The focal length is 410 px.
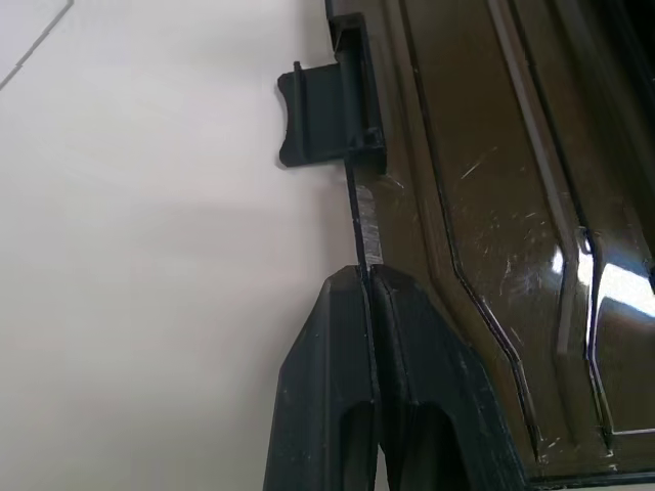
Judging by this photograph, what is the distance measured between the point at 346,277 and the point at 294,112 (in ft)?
0.207

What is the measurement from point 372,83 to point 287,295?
0.066m

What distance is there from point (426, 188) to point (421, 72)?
0.040m

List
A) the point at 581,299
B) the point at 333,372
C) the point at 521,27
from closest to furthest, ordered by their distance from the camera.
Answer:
1. the point at 333,372
2. the point at 581,299
3. the point at 521,27

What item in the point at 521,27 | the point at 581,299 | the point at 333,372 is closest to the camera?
the point at 333,372

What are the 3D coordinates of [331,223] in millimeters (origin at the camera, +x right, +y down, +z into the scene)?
(1, -7, 120)

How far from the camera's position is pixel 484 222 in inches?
4.09

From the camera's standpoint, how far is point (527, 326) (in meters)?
0.093

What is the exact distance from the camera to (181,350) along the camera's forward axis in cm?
11.0

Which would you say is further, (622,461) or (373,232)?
(373,232)

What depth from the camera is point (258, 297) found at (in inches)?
4.45

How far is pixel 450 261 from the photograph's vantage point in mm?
101

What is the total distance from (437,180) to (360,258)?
3.0cm

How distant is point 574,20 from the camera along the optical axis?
0.399 ft

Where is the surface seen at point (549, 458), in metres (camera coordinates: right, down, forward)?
(0.046, 0.044, 0.082)

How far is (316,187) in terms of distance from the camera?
0.406 feet

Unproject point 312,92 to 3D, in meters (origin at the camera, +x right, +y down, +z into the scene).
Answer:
(-0.005, -0.049, 0.128)

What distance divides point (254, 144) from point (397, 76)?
0.163ft

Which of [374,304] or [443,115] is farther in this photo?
[443,115]

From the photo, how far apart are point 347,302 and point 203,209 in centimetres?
6.9

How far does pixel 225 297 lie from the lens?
114 mm

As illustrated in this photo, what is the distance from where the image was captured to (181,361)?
0.109 meters
